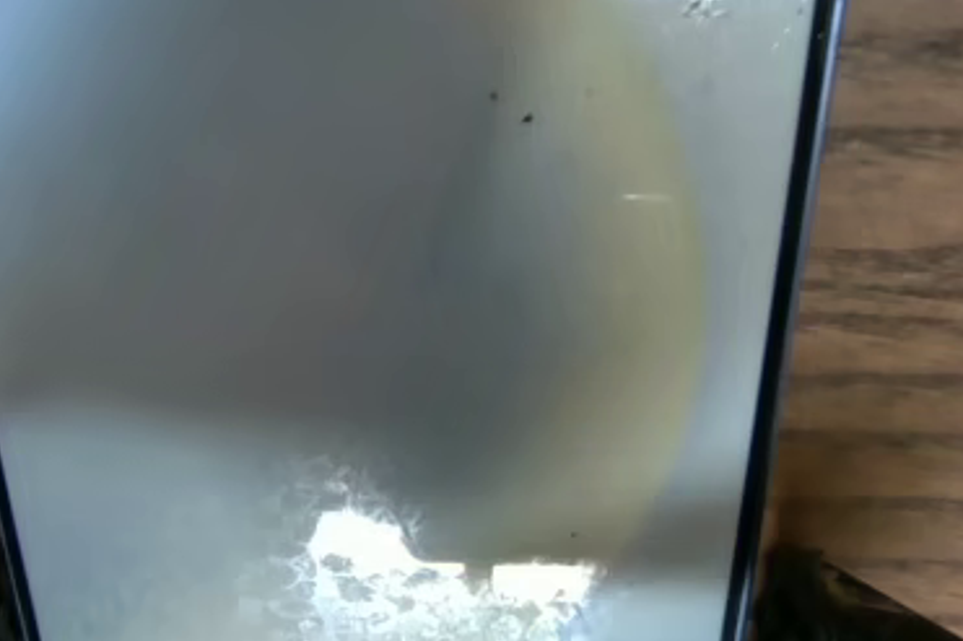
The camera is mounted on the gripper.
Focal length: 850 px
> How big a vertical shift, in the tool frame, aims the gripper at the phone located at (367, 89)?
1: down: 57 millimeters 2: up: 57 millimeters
2
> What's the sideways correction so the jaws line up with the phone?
Left: 2 millimeters
